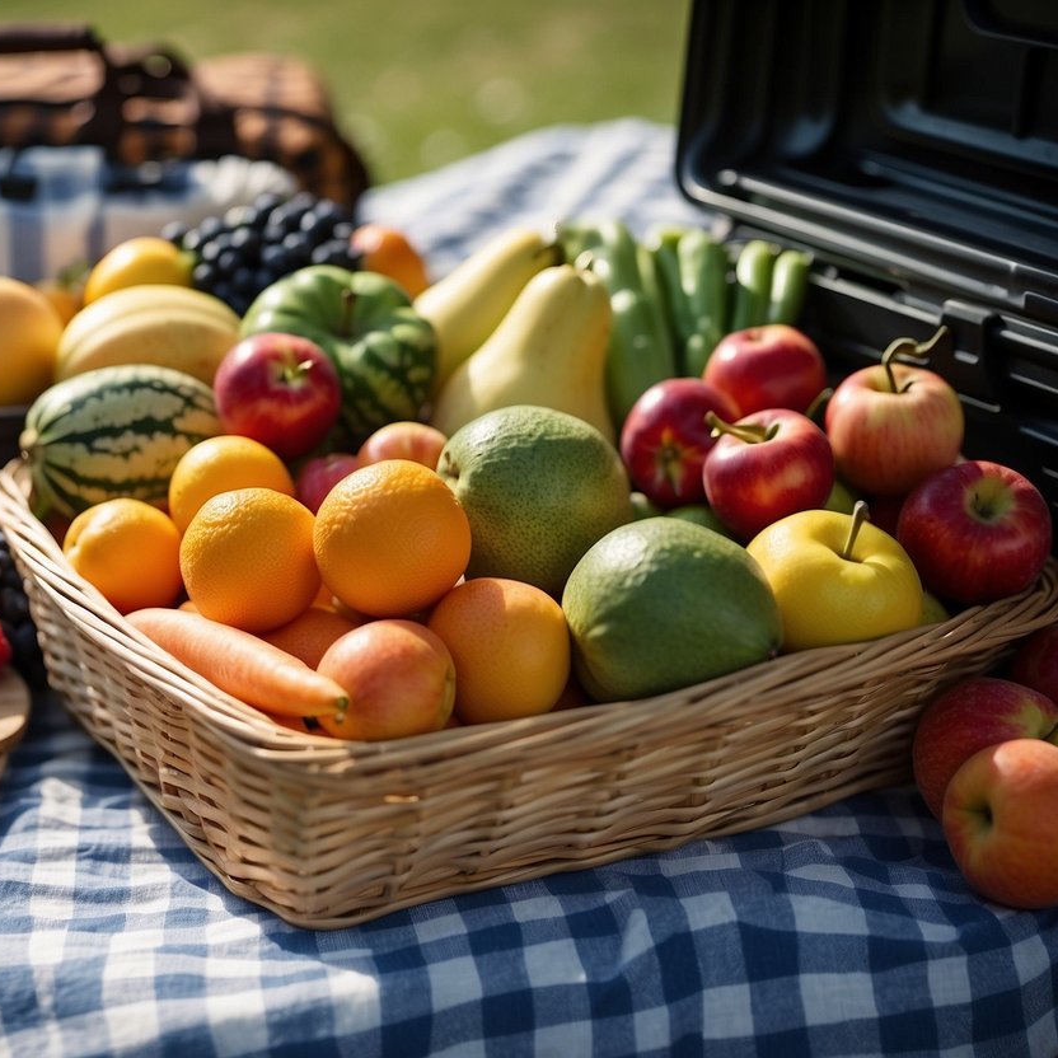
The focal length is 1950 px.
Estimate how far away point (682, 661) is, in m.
0.849
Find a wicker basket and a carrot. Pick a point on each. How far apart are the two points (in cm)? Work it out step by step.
Wicker basket: at (505, 769), depth ≈ 82.9 cm
Carrot: at (242, 664), depth ≈ 87.1 cm
Offset in the image plane ≈ 12.2 cm
Depth offset = 87.1 - 82.9 = 4.2 cm
Total distance = sqrt(offset in the image plane^2 + depth offset^2) = sqrt(12.2^2 + 4.2^2) = 12.9 cm
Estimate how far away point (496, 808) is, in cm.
85.1
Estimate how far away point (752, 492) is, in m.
0.949
